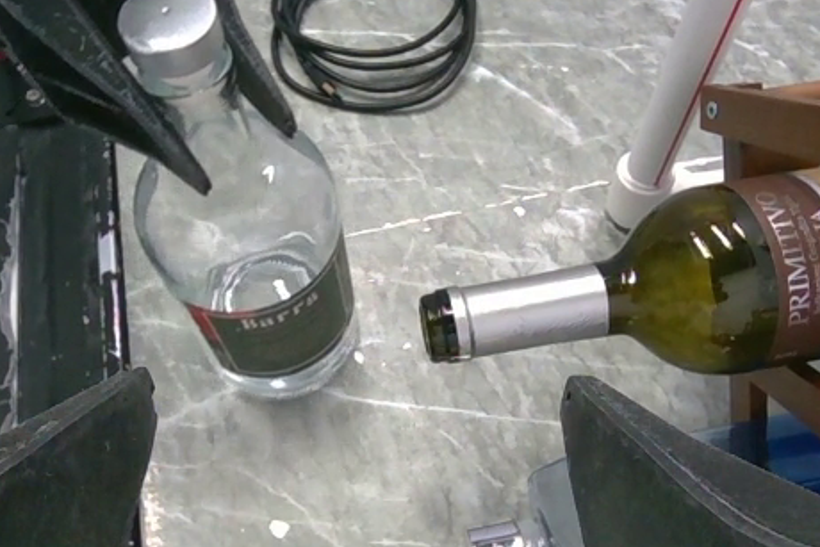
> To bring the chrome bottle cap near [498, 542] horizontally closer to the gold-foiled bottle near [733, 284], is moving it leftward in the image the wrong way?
yes
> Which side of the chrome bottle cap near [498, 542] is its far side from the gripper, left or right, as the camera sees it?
right
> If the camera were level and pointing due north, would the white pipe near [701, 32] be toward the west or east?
east
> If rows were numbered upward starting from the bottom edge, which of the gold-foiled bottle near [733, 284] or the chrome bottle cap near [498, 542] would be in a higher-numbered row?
the gold-foiled bottle
